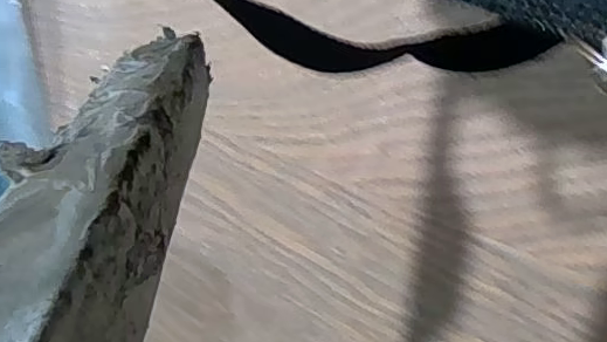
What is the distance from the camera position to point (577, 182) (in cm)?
26.4

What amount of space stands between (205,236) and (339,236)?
0.108 metres

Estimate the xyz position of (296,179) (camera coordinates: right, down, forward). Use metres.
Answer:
(-0.002, 0.004, 0.374)

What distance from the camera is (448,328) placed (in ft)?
1.086

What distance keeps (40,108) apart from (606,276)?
1.280ft

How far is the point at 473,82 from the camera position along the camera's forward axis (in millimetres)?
284

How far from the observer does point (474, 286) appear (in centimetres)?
31.4

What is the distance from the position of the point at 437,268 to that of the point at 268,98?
11.7 cm

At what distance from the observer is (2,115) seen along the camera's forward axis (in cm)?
52.4

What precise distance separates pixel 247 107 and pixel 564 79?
0.579 ft

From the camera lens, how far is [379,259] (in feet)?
1.147

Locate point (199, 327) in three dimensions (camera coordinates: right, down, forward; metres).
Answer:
(-0.060, 0.093, 0.477)

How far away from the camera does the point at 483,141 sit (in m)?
0.289

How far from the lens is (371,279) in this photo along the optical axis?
0.358 metres

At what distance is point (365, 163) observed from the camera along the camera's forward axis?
338mm

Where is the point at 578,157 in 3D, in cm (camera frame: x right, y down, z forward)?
(9.9, -0.4, 26.1)

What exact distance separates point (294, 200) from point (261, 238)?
0.038 meters
